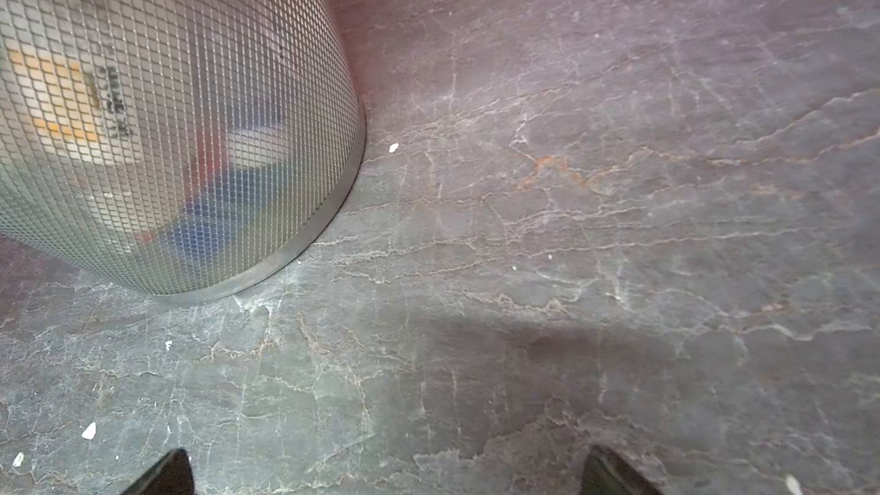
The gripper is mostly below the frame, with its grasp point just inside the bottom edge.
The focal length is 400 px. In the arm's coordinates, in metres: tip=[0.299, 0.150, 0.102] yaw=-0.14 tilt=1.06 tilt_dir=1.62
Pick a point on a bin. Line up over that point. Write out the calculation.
Bin: pixel (117, 102)
Spot straight below the gripper: (444, 490)
Offset right in the picture ≈ -0.083 m
Offset up in the picture ≈ 0.107 m
Picture right, in the arm's axes = (cos(yaw), sin(yaw)) = (cos(-0.14), sin(-0.14)) = (0.990, -0.140)
Picture up, in the arm's axes = (-sin(yaw), cos(yaw)) = (0.140, 0.990)
Move = offset right × picture right + offset up × picture up = -0.083 × (0.990, -0.140) + 0.107 × (0.140, 0.990) = (-0.067, 0.118) m
New position = tip + move = (0.299, 0.150) + (-0.067, 0.118) = (0.232, 0.268) m
Distance to move = √((-0.067)² + 0.118²) = 0.136 m
Lined up to begin with (within 0.02 m)? 0.136 ≥ 0.02, so no
